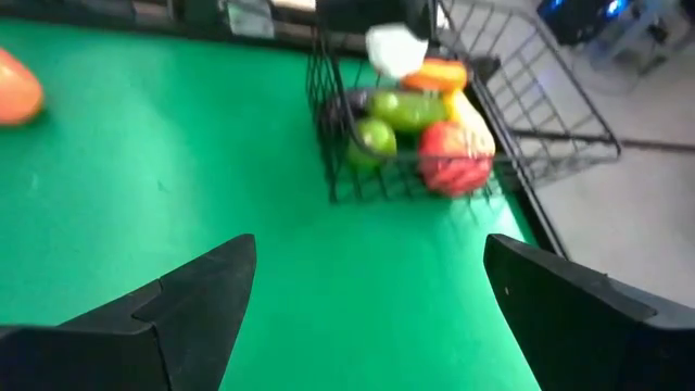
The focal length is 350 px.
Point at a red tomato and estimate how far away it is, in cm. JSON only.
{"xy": [457, 175], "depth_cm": 35.8}
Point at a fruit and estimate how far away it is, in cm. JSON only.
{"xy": [20, 87], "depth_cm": 27.3}
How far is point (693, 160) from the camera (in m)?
2.465
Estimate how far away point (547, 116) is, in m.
2.156
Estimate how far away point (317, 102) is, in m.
0.406
